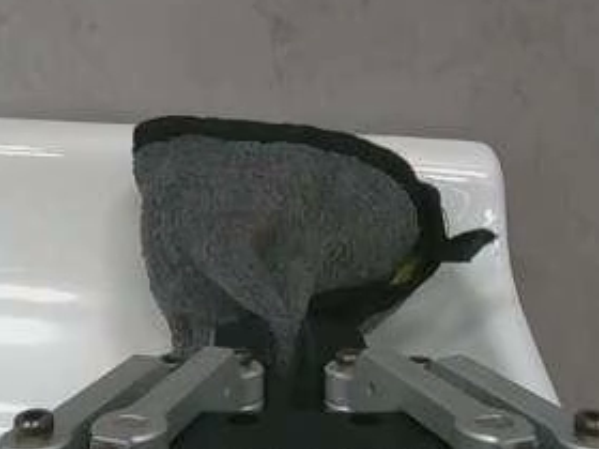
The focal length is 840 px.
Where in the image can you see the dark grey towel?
[274, 219]

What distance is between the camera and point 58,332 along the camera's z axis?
0.962 feet

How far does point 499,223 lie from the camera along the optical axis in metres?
0.289

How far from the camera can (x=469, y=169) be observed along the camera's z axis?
300 millimetres

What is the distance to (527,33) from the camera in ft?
0.985

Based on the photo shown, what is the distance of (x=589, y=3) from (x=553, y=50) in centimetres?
2.0

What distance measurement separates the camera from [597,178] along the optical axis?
0.332 m

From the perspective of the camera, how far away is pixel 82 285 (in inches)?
11.70

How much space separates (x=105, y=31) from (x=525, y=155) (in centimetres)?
16.5

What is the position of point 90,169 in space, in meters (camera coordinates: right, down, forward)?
(-0.074, -0.020, 0.292)

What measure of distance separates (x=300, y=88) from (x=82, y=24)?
0.082m

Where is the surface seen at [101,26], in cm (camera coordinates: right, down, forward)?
(-7.1, -7.1, 29.0)

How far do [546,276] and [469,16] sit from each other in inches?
4.70

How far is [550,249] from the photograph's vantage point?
0.348 m

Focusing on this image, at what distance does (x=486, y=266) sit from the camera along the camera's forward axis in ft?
0.915
